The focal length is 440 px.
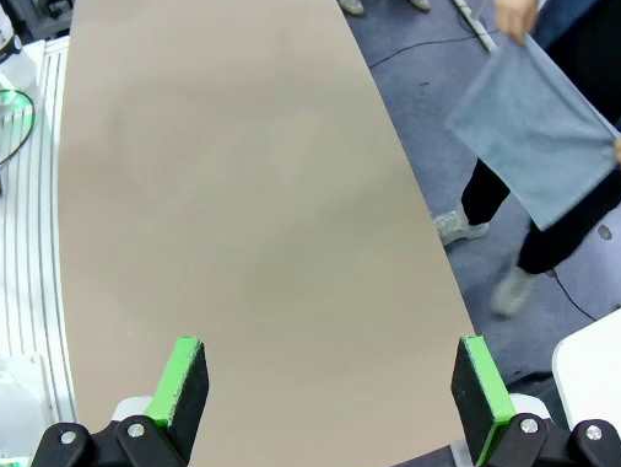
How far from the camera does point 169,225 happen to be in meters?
0.667

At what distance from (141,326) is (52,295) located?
28.1cm

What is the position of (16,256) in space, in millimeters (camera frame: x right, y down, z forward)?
(-593, 45, 764)

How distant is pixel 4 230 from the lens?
782mm

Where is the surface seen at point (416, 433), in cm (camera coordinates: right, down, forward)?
(14.9, 28.2, 57.6)

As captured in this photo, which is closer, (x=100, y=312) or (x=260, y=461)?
(x=260, y=461)

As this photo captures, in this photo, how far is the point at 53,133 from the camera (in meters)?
0.877

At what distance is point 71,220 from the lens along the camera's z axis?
25.85 inches

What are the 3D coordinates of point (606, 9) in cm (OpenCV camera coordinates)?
(46.8, -35.6, 53.0)

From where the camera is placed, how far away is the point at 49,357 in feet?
2.284

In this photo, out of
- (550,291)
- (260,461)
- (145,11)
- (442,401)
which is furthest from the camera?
(550,291)

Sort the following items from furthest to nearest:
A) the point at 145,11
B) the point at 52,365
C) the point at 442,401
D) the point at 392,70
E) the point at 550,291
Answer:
the point at 392,70 → the point at 550,291 → the point at 145,11 → the point at 52,365 → the point at 442,401

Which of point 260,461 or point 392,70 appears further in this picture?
point 392,70

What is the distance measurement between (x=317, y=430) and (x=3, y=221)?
0.756 meters

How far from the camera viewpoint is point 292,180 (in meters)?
0.714

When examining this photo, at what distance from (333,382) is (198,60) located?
2.066 ft

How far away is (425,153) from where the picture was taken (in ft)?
6.045

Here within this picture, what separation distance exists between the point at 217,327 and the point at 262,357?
75 millimetres

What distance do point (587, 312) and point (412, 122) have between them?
3.705ft

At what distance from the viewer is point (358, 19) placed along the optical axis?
216.0cm

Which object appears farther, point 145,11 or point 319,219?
point 145,11

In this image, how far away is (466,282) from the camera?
1623 millimetres

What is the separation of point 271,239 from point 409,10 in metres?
2.077
